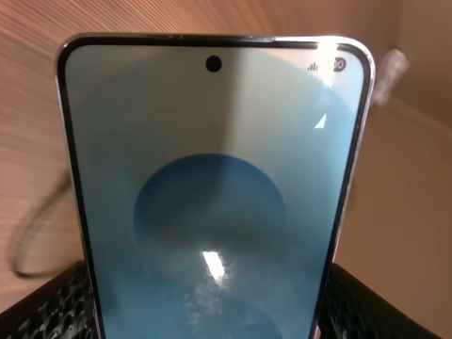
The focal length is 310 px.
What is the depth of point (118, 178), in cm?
8.0
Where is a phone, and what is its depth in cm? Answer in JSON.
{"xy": [214, 121], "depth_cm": 7.4}
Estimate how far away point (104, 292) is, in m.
0.093
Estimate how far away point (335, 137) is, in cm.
7.5
